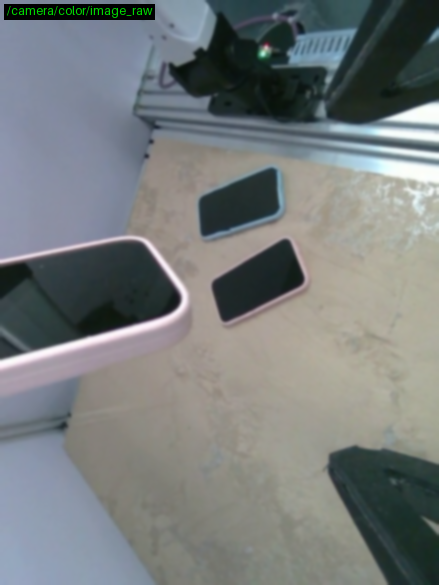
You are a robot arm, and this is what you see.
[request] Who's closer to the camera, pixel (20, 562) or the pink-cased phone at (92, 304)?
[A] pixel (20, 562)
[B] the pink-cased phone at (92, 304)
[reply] [B]
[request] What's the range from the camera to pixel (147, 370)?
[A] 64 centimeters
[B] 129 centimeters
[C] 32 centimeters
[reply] [A]
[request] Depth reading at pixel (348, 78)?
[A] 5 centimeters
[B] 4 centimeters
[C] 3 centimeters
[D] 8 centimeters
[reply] [D]
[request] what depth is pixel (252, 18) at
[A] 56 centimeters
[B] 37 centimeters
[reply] [A]
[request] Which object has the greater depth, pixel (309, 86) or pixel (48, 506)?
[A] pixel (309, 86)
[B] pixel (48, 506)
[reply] [B]
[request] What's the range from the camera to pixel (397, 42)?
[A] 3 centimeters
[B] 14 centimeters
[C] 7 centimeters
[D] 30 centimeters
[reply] [C]
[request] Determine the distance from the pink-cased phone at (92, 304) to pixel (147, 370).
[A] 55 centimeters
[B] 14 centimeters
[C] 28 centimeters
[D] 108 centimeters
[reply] [A]
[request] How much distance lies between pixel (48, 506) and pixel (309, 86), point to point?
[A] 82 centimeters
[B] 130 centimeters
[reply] [A]
